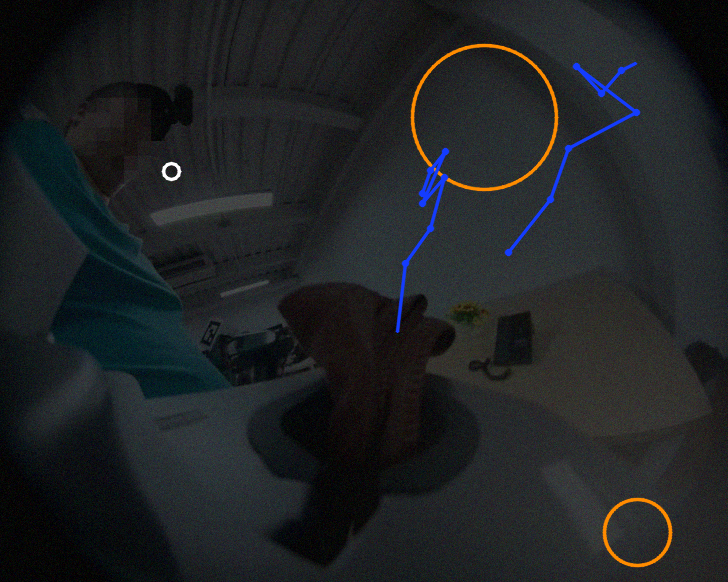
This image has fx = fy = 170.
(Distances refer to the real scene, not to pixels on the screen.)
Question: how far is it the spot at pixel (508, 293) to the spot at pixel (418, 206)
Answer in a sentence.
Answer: The straight-line distance between the spot at pixel (508, 293) and the spot at pixel (418, 206) is 0.93 m.

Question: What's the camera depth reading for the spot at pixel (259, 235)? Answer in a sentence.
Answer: The spot at pixel (259, 235) is at a depth of 2.79 m.

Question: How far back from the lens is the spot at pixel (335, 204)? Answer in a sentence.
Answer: The photo places the spot at pixel (335, 204) at a depth of 2.13 m.

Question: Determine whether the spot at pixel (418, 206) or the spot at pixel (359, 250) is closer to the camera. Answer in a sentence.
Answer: Of the spot at pixel (359, 250) and the spot at pixel (418, 206), the one nearer the lens is the spot at pixel (418, 206).

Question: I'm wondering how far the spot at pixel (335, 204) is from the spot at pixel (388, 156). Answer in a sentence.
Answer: The estimated distance from the spot at pixel (335, 204) to the spot at pixel (388, 156) is 1.01 m.

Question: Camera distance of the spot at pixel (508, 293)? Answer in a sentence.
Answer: The photo places the spot at pixel (508, 293) at a depth of 0.94 m.

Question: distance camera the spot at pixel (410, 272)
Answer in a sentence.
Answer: The camera is separated from the spot at pixel (410, 272) by 1.56 m.

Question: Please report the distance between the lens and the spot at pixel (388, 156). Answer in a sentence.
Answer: The spot at pixel (388, 156) appears at a camera distance of 1.32 m.

